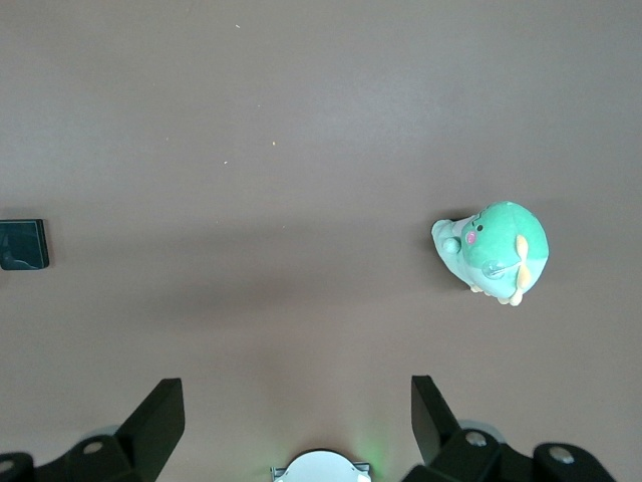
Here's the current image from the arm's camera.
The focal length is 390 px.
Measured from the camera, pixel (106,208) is 0.638 metres away.
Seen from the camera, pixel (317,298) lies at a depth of 0.666 metres.
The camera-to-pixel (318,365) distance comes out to 0.692 metres.
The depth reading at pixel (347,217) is 0.636 metres.
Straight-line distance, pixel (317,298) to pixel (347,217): 0.149 metres.
